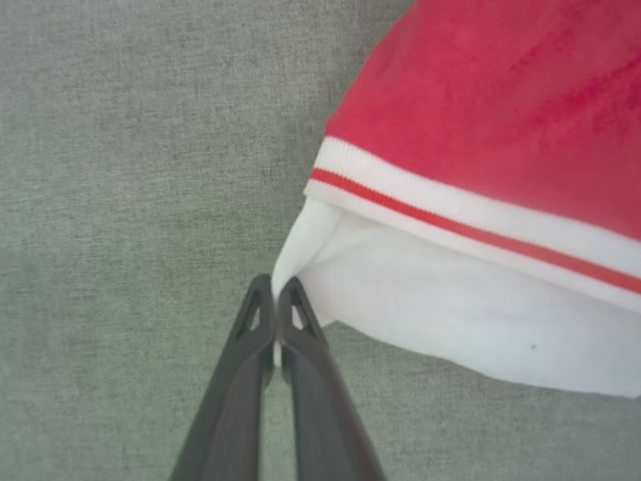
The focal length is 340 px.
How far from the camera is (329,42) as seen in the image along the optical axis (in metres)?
0.12

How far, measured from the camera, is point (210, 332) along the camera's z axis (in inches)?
4.80

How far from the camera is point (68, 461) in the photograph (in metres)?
0.12

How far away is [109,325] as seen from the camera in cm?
12.1

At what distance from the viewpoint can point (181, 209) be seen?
12.0 cm

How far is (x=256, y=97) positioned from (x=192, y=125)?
0.03 m

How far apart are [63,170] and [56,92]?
32 millimetres

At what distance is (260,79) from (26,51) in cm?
10.2

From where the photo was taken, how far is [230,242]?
120 millimetres

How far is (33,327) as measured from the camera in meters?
0.12

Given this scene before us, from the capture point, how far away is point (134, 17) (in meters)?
0.12

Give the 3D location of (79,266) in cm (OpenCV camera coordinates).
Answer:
(-9.2, 1.0, 12.1)

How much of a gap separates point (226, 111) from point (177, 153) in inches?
0.93

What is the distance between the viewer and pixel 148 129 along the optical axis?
0.394ft

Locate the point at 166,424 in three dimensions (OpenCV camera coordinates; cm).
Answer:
(-5.8, 7.0, 12.5)

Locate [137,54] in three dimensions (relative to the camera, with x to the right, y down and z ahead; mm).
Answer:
(-71, -72, 121)

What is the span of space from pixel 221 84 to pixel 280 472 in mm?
145

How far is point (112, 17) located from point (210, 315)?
0.407 ft
